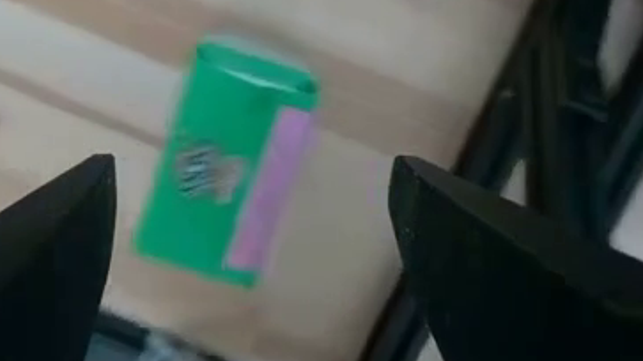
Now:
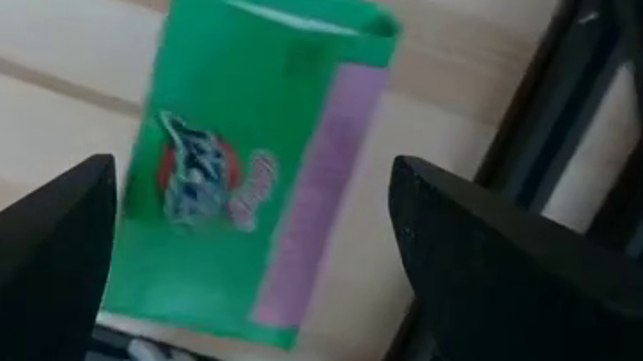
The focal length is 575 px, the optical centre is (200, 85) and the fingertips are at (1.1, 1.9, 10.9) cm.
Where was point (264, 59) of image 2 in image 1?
[235, 103]
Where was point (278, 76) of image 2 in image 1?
[243, 113]
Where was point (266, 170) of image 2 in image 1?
[236, 168]
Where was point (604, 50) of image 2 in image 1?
[514, 129]
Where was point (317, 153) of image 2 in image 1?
[270, 161]
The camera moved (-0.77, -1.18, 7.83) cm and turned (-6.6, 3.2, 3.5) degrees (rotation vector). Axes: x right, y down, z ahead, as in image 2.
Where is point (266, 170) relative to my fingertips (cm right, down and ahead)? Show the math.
In image 1: (236, 168)
Lens distortion: small
Corrected for the turn = (236, 168) rotated by (6.6, -3.2, -3.5) degrees = (207, 100)
Parallax in y = 100 − 170 = -70 px
Pixels from centre = 100 − 85 = 15 px
Depth = (focal length × move down − pixels from centre × move ahead) / parallax = (575 × (-1.18) − 15 × 7.83) / (-70) = (-678.5 − 117.45) / (-70) = -795.95 / (-70) = 11.4 cm
Right of the camera = (x − centre x) × depth / focal length = (266 − 200) × 11.4 / 575 = 1.3 cm
Down from the camera = (y − centre y) × depth / focal length = (170 − 85) × 11.4 / 575 = 1.7 cm
Offset = (right, down, depth) − fingertips = (1.3, 1.7, 11.4) − (1.1, 1.9, 10.9) = (0.2, -0.2, 0.5) cm
Would closing now pinch that exact spot? maybe
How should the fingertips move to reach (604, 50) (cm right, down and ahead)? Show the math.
In image 1: (514, 129)
Lens distortion: small
Corrected for the turn = (514, 129) rotated by (6.6, -3.2, -3.5) degrees = (473, 45)
Parallax in x = 473 − 604 = -131 px
Pixels from centre = 473 − 200 = 273 px
Depth = (focal length × move right − pixels from centre × move ahead) / parallax = (575 × (-0.77) − 273 × 7.83) / (-131) = (-442.75 − 2137.59) / (-131) = -2580.34 / (-131) = 19.7 cm
Right of the camera ≈ 14.0 cm
Down from the camera ≈ -1.2 cm
Offset = (right, down, depth) − fingertips = (14.0, -1.2, 19.7) − (1.1, 1.9, 10.9) = (12.9, -3.1, 8.8) cm
Would closing now pinch that exact spot? no
